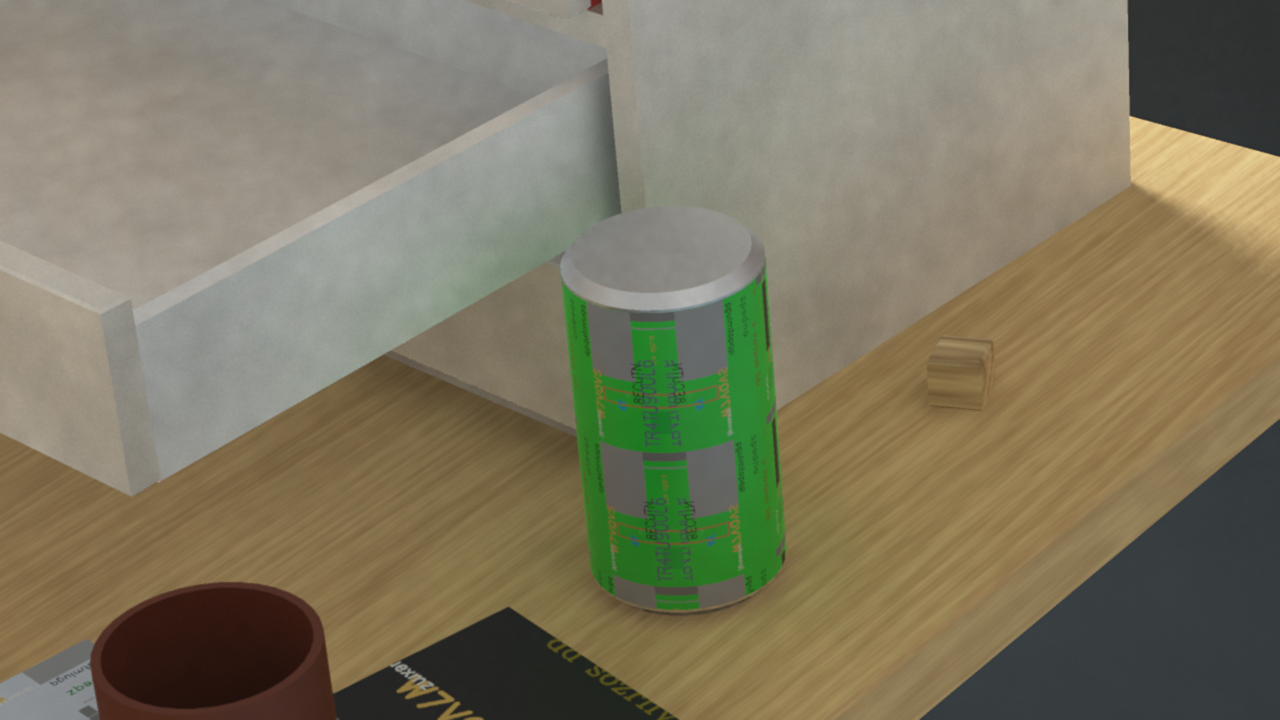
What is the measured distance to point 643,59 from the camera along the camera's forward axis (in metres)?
1.295

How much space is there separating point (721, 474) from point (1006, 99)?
25.2 centimetres

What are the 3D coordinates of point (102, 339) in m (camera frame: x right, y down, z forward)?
(-0.161, -0.006, 1.180)

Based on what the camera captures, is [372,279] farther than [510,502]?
No

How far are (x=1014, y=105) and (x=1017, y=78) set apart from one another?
10 millimetres

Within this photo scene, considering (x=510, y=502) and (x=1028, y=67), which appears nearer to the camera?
(x=510, y=502)

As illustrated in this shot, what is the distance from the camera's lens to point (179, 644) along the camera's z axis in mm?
1164

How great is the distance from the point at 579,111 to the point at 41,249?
195mm

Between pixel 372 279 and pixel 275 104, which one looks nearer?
pixel 372 279

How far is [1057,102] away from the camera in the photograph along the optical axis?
1.478 metres

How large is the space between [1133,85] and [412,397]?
690 millimetres

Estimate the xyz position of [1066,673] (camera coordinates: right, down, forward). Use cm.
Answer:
(24.3, 17.8, 224.0)

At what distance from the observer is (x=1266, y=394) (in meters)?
1.415

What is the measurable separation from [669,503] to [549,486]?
0.364 feet

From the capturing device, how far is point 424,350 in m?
1.423

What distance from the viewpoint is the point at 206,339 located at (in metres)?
1.214

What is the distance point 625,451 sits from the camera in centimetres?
126.6

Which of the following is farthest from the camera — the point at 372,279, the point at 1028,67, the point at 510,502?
the point at 1028,67

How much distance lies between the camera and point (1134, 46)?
2.005 m

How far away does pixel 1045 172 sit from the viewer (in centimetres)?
148.6

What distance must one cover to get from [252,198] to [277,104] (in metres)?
0.073

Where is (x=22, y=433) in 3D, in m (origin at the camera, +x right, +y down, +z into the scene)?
(-0.194, 0.023, 1.237)

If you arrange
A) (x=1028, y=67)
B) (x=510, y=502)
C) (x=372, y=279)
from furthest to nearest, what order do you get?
(x=1028, y=67) > (x=510, y=502) > (x=372, y=279)
